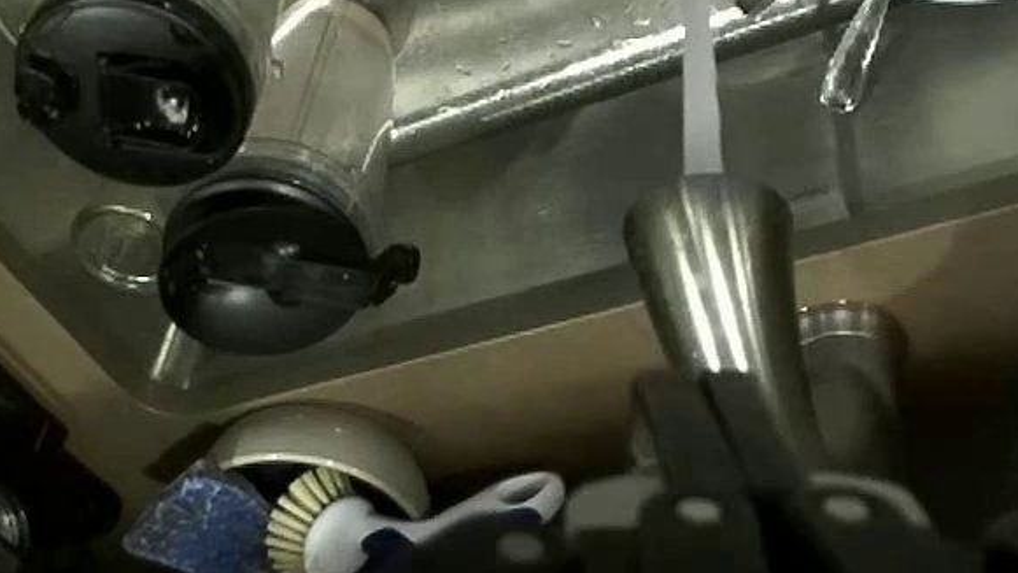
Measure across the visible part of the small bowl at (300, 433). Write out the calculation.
Physical span: about 10.5 cm
Opposite edges: (231, 424), (422, 474)
Span in the image = sqrt((422 - 231)^2 + (474 - 424)^2) = 197 px
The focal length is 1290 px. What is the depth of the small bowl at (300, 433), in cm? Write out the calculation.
Depth = focal length * physical span / span in the image = 1290 * 10.5 / 197 = 68.8 cm
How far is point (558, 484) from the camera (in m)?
0.673
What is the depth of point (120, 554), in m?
0.799
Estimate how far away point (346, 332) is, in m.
0.681
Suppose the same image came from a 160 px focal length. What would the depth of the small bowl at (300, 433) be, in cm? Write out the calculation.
Depth = focal length * physical span / span in the image = 160 * 10.5 / 197 = 8.5 cm
